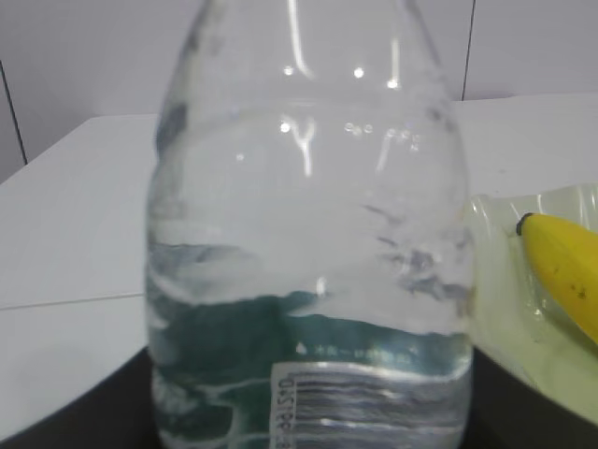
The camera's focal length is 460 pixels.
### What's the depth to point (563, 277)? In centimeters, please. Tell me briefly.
22.0 cm or so.

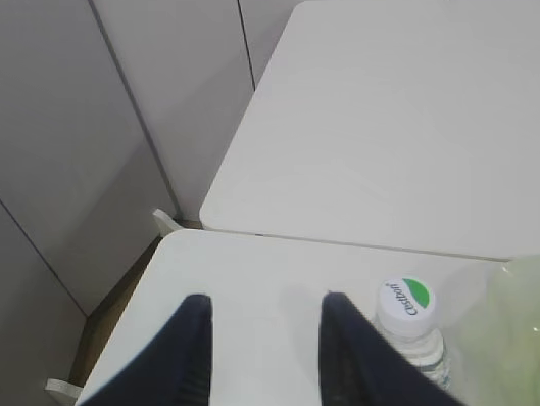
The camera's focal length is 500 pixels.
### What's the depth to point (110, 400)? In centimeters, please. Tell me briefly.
7.5 cm or so.

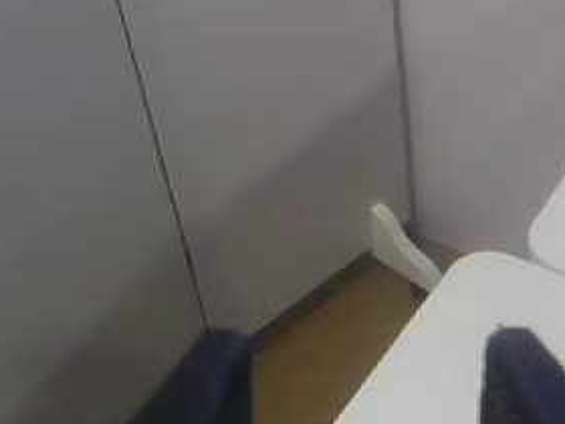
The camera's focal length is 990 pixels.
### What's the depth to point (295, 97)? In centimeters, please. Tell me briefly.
132.9 cm or so.

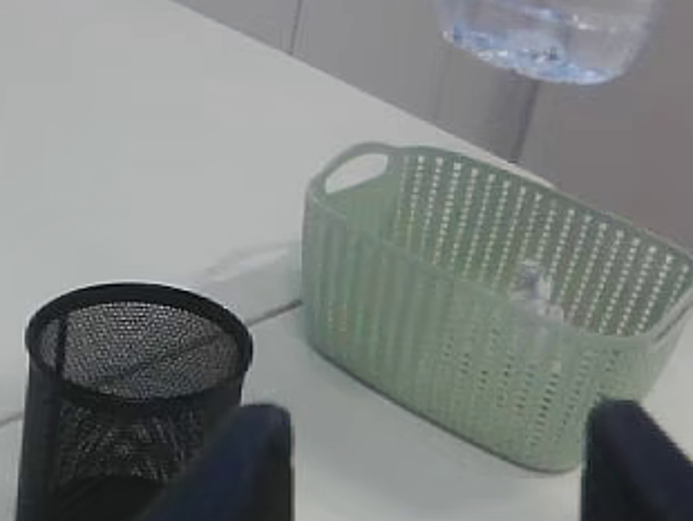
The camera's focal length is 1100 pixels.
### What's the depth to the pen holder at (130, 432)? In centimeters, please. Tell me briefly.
39.4 cm or so.

